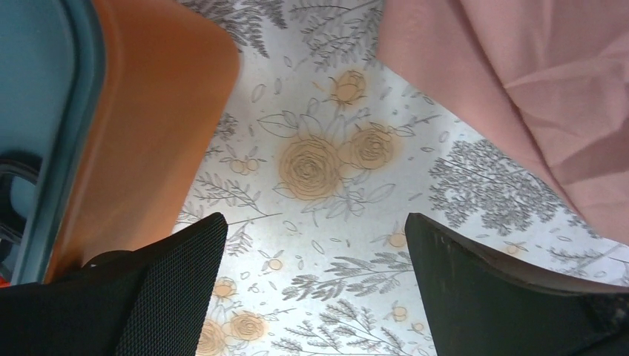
camera range to the pink garment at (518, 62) (m): 0.146
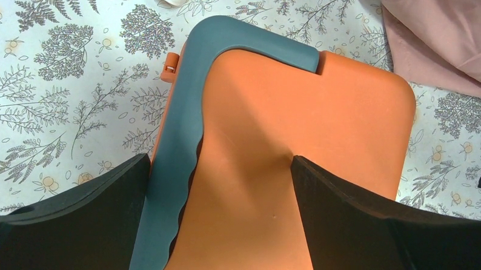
camera range to the pink garment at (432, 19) (m): 0.285
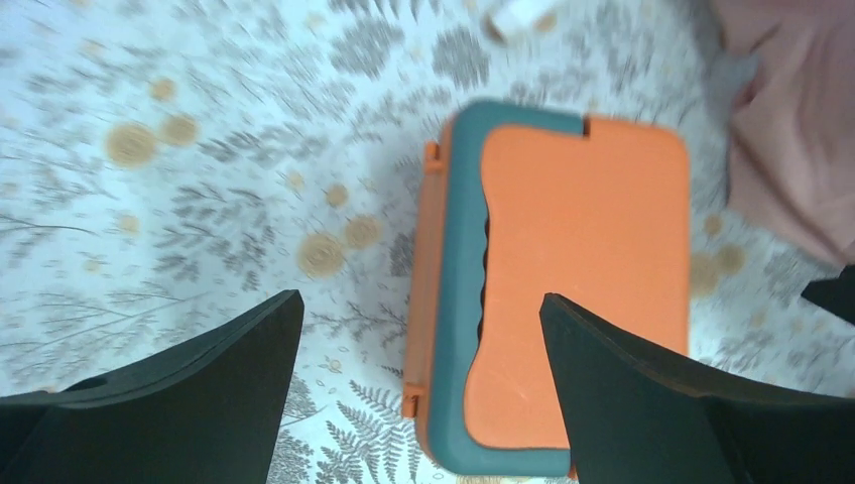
camera range to the pink garment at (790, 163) (m): 0.410
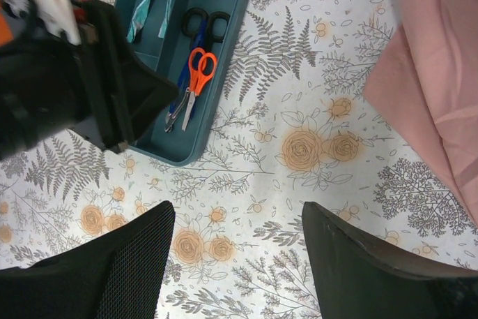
camera range to the tray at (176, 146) (m): 0.355
